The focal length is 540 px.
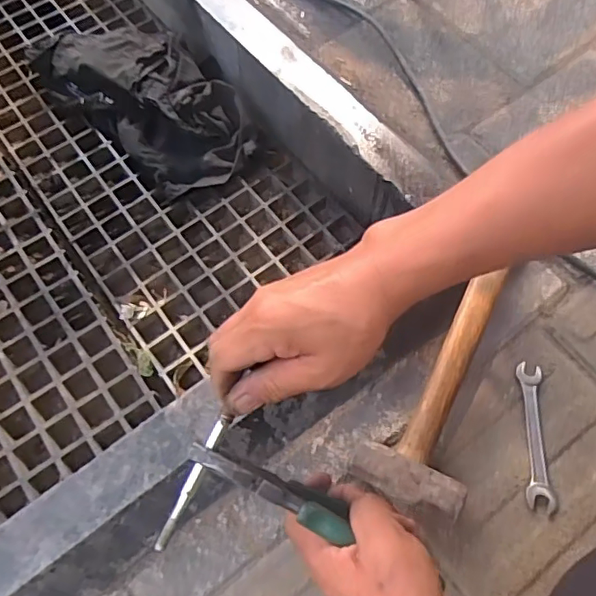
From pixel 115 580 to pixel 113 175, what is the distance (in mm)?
538

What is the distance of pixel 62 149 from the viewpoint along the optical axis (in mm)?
789

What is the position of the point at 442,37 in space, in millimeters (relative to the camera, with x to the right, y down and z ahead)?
(211, -380, 785)

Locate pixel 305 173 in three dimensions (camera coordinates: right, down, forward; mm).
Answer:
(11, -180, 775)

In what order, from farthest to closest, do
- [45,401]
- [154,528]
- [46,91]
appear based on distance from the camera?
[46,91]
[45,401]
[154,528]

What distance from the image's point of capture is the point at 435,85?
2.447 ft

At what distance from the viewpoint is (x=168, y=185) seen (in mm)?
747

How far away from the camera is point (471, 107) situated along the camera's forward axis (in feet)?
2.416

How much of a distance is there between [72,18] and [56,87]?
7.40 inches

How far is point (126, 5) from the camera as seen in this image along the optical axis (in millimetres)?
930

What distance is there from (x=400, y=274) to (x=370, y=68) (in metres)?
0.523

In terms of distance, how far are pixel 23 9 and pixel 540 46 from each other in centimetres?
84.2

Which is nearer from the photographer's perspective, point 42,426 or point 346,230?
point 42,426

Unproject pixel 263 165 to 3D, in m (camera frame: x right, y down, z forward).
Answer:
(-0.049, -0.190, 0.769)

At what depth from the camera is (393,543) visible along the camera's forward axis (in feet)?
1.154

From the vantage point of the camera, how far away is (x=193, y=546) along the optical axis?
1.668 ft

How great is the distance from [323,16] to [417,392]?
1.905 ft

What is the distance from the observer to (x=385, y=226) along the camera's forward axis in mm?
374

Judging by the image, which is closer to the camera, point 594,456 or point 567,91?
point 594,456

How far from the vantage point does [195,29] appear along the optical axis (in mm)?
808

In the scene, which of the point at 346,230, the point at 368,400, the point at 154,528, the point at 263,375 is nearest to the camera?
the point at 263,375

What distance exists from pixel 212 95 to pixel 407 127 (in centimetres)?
27.5

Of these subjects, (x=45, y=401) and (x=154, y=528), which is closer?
(x=154, y=528)
